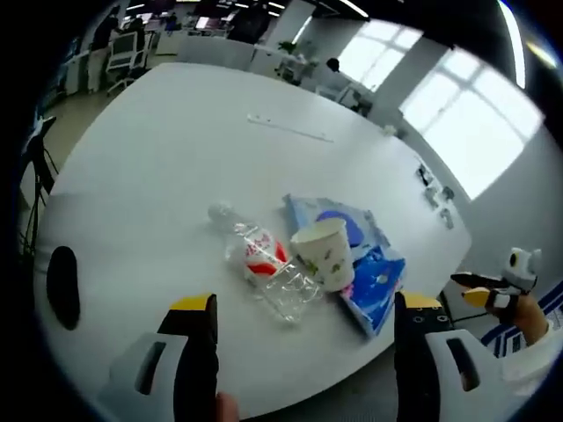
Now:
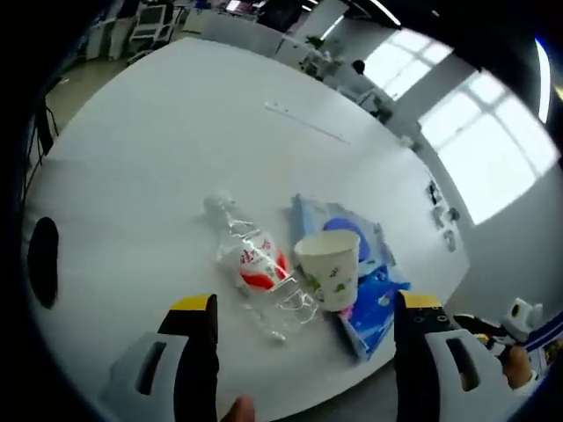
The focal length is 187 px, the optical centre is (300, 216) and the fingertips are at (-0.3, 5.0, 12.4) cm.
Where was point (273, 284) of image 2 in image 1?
[275, 270]
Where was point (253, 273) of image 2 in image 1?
[258, 262]
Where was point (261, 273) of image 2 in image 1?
[265, 262]
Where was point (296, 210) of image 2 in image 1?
[289, 208]
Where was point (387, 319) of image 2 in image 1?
[387, 294]
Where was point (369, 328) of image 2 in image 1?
[372, 304]
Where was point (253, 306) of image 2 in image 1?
[264, 295]
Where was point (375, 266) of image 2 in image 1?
[369, 249]
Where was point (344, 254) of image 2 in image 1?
[333, 236]
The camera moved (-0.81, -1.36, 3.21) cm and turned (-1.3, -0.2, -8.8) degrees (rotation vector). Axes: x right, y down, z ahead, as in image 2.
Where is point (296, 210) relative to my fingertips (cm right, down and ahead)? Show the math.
Match in image 1: (289, 208)
Lens distortion: small
With the camera's turn undone = (289, 208) rotated by (1.3, 0.2, 8.8) degrees = (291, 202)
Disparity in y = 202 - 210 = -8 px, too small to triangulate
Depth by eye ≈ 27.0 cm
Right of the camera = (x - centre x) * depth / focal length = (296 - 300) * 27.0 / 187 = -0.6 cm
Down from the camera = (y - centre y) * depth / focal length = (210 - 216) * 27.0 / 187 = -0.9 cm
From the fingertips = (right, down, depth) - fingertips = (-0.6, -0.9, 27.0) - (-0.3, 5.0, 12.4) = (-0.3, -5.9, 14.6) cm
Between the fingers? no
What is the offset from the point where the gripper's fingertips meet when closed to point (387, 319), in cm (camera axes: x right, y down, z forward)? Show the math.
Match in image 1: (387, 294)
Lens distortion: too large to triangulate
Depth by eye ≈ 21.8 cm
Right of the camera ≈ 12.5 cm
Down from the camera ≈ 14.8 cm
From the fingertips = (right, down, depth) - fingertips = (12.5, 14.8, 21.8) - (-0.3, 5.0, 12.4) = (12.8, 9.8, 9.4) cm
Between the fingers? no
